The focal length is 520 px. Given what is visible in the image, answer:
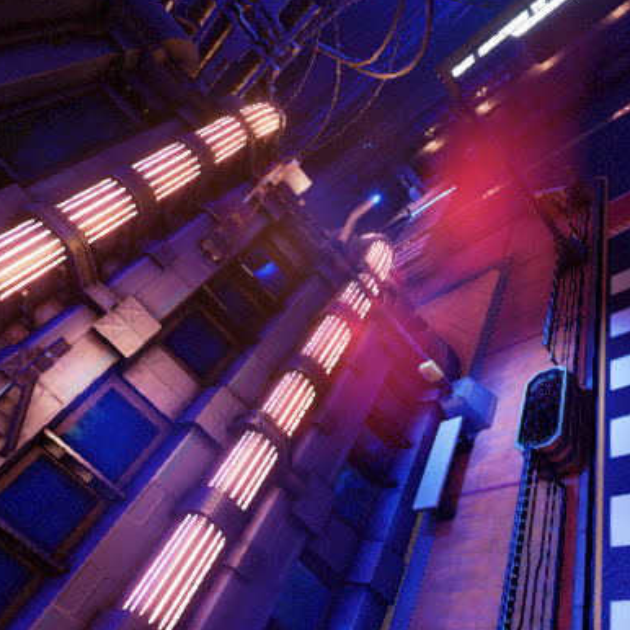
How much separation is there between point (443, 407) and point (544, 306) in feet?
15.8

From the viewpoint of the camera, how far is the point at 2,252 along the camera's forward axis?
7.78 m

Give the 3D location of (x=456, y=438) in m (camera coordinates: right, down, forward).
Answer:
(3.31, 2.82, 11.84)

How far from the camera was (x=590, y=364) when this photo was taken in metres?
11.4

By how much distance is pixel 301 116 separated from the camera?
153 ft

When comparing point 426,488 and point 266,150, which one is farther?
point 266,150

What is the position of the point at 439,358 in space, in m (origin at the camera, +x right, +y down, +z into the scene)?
(3.84, 1.28, 15.46)

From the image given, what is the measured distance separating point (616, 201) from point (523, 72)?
21.1 meters

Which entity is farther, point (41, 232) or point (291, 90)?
point (291, 90)

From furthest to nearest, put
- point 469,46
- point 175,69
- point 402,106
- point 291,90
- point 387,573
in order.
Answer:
1. point 291,90
2. point 402,106
3. point 469,46
4. point 175,69
5. point 387,573

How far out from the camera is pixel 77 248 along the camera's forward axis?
8.51 metres

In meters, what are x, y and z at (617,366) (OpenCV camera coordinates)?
(6.79, 1.14, 10.93)

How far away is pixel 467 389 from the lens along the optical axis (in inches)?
497

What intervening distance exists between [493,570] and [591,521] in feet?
6.41

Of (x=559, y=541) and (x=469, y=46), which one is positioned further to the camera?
(x=469, y=46)

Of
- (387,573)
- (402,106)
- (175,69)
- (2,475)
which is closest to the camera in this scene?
(2,475)

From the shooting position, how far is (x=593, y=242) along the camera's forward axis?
50.8ft

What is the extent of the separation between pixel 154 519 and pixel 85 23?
9597 mm

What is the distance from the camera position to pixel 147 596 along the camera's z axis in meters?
7.33

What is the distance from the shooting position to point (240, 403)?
10035 mm

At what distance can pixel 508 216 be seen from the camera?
2204 cm

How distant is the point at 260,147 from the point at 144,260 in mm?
4897

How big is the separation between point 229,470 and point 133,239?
4.56m
